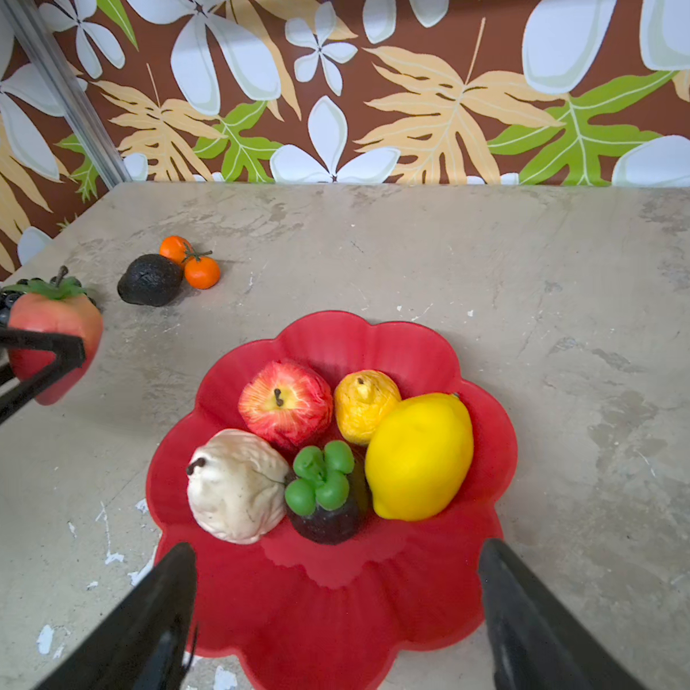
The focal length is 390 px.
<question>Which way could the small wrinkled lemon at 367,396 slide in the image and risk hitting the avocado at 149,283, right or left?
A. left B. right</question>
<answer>A.</answer>
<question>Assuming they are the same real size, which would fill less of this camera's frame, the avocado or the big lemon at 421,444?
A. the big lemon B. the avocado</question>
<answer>B.</answer>
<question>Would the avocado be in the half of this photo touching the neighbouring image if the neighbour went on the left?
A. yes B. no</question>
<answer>A.</answer>
